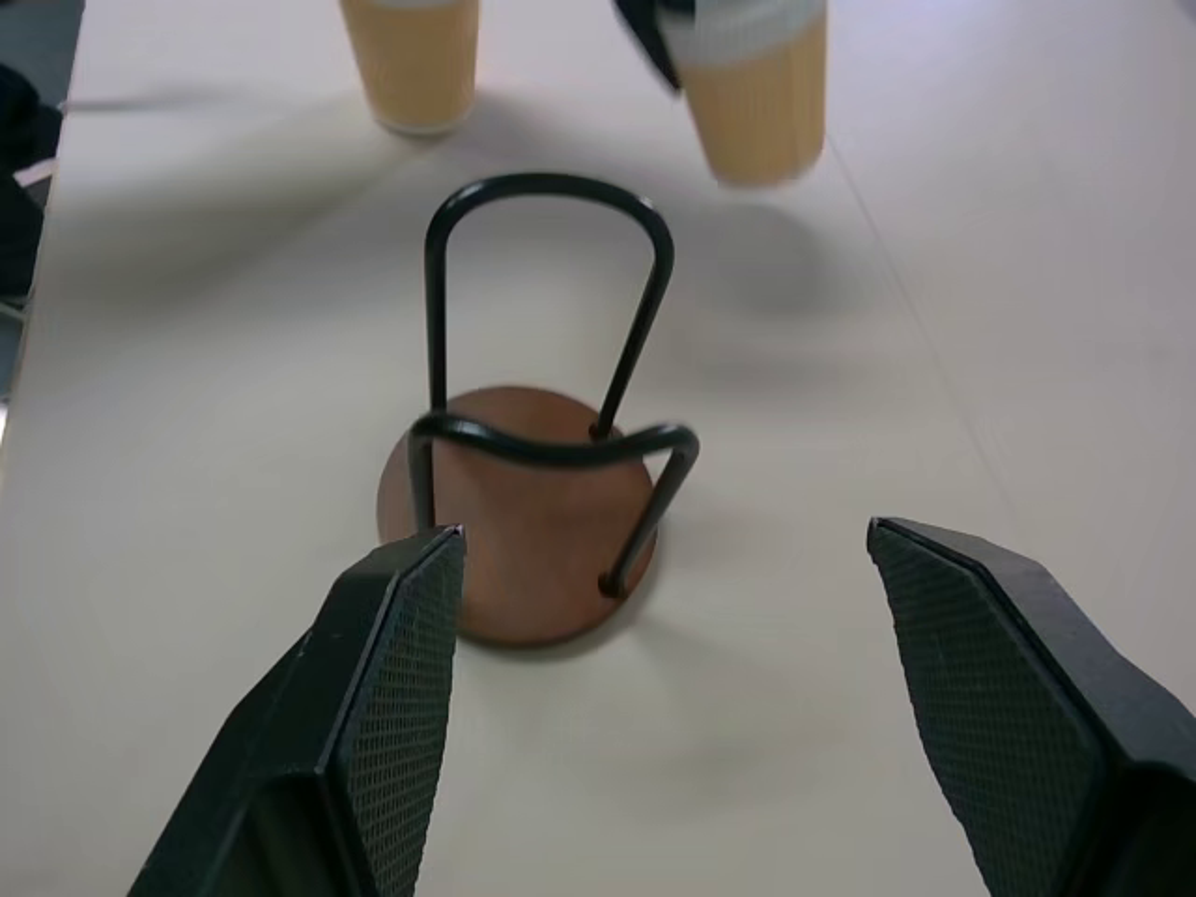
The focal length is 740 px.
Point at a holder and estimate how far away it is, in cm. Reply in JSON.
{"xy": [537, 589], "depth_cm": 26.3}
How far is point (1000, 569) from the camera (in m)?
0.079
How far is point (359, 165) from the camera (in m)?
0.349
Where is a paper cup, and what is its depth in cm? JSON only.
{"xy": [413, 45], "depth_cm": 31.7}
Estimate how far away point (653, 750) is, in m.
0.248
